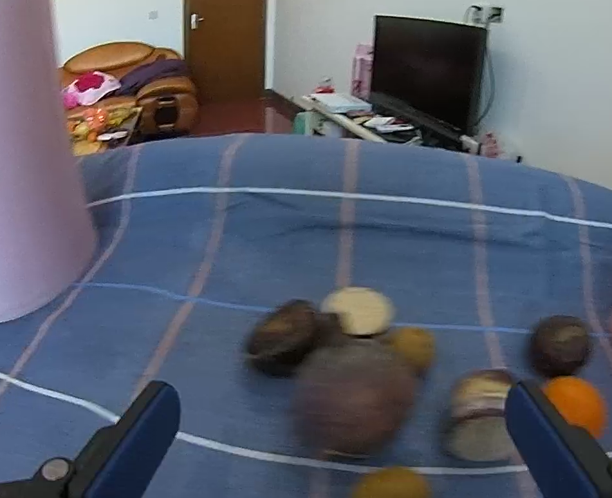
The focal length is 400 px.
Any large dark round fruit in view? (yes/no)
Yes.
Camera distance of the blue checked tablecloth at (288,244)?
The blue checked tablecloth at (288,244) sits about 10.3 inches away.
